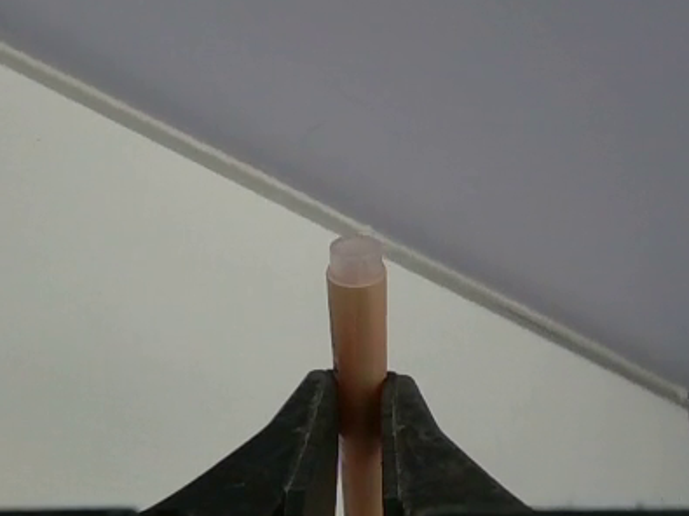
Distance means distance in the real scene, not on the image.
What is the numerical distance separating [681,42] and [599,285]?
299 mm

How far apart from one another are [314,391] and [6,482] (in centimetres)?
32.1

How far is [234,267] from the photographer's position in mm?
536

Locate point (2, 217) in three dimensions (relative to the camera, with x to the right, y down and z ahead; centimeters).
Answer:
(-21.7, -2.5, 44.9)

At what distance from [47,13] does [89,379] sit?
25.6 centimetres

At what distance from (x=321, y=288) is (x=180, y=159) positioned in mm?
153

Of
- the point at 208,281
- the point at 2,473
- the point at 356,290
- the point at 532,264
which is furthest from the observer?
the point at 532,264

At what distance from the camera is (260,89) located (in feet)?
1.74

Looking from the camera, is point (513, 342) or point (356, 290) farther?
point (513, 342)

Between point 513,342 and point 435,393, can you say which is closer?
point 435,393

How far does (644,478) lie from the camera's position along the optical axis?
71.5 cm

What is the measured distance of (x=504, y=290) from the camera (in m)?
0.71

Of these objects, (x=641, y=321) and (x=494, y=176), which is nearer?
(x=494, y=176)

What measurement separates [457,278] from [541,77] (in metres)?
0.25

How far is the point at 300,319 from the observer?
21.55 inches

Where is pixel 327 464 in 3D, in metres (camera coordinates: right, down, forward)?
(-0.003, 0.034, 0.111)

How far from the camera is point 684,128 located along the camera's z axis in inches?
20.43

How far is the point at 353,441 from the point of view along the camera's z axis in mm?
144

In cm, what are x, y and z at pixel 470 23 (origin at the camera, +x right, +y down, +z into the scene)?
(8.5, -15.7, 46.6)

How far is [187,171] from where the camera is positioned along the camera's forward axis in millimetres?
555

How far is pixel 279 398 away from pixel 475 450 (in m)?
0.20

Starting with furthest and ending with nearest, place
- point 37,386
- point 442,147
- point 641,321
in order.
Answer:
point 641,321 > point 442,147 > point 37,386

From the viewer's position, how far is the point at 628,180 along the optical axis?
0.57m
